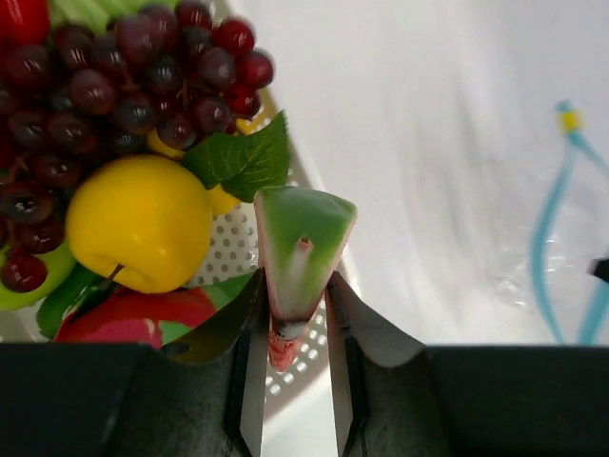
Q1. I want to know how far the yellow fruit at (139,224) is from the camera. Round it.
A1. 19 cm.

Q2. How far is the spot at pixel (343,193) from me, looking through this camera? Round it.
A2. 35 cm.

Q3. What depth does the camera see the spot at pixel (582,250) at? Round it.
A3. 47 cm.

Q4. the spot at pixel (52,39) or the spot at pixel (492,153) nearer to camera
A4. The spot at pixel (52,39).

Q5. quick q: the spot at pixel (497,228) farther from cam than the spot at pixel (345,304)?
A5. Yes.

